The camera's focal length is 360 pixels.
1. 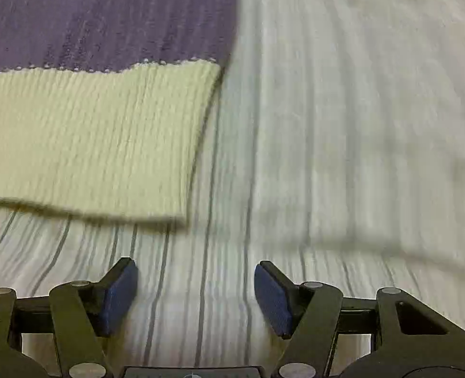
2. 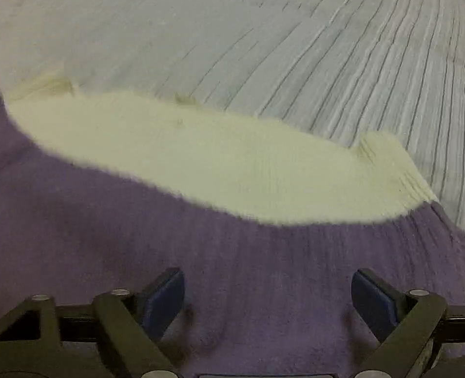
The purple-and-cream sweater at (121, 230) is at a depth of 185 mm.
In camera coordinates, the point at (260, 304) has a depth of 156 mm.
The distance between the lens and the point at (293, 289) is 159 mm.
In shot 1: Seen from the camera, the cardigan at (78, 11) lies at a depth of 180 mm.
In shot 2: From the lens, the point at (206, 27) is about 383 mm away.
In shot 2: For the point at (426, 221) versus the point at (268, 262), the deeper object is the point at (426, 221).
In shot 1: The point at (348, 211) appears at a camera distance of 166 mm.
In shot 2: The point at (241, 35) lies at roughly 366 mm from the camera.
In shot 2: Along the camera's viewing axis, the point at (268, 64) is 328 mm out.
